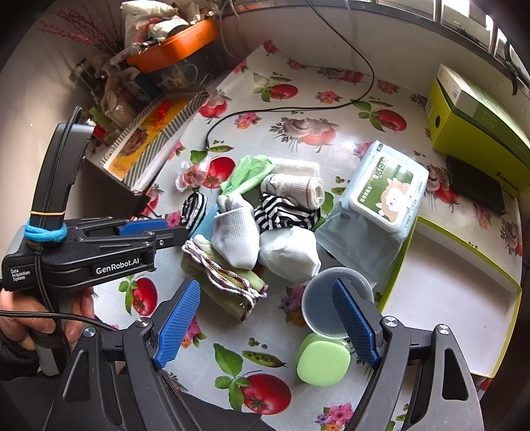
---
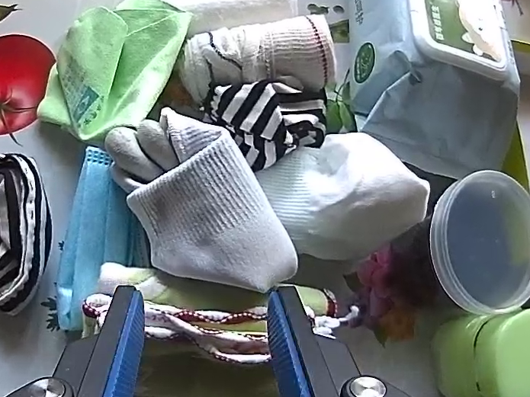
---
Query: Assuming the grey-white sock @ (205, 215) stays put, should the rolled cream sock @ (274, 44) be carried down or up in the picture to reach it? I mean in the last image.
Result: down
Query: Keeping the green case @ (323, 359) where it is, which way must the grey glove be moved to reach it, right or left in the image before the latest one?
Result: right
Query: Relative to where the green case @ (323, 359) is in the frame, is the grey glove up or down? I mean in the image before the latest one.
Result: up
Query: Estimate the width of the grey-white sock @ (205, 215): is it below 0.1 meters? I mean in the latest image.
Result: yes
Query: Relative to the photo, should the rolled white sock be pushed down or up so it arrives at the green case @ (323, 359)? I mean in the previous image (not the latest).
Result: down
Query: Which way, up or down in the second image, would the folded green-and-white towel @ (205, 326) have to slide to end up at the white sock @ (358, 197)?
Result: up
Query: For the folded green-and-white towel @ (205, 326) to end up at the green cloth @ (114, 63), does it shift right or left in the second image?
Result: left
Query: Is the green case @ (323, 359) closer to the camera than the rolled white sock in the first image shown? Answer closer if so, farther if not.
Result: closer
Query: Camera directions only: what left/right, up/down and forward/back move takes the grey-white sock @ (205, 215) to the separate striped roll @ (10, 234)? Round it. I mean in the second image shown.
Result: left 0.09 meters, down 0.01 meters, forward 0.02 meters
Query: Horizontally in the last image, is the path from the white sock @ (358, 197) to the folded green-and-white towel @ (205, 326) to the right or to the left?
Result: left
